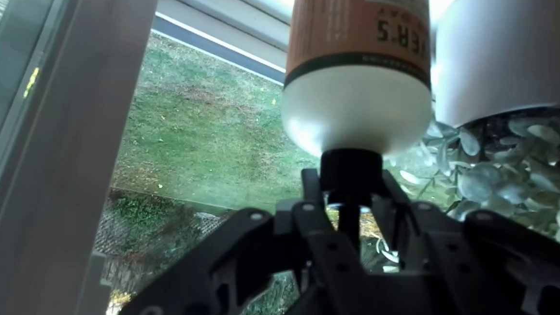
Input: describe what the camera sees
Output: An upside-down view of a white bottle with an orange-brown label and black top by a window, with black gripper parts in front, a plant in a pale pot beside it and grass outside.
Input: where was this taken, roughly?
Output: indoors, by a window
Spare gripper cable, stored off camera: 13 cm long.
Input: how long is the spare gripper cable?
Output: 13 cm
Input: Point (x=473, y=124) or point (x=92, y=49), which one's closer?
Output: point (x=92, y=49)
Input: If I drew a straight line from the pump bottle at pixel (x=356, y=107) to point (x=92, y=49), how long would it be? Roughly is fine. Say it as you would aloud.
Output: five inches
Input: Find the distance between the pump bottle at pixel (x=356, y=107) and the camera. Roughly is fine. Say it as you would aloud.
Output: six inches
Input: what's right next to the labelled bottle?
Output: a leafy plant in a pale pot
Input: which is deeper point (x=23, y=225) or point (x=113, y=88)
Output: point (x=113, y=88)
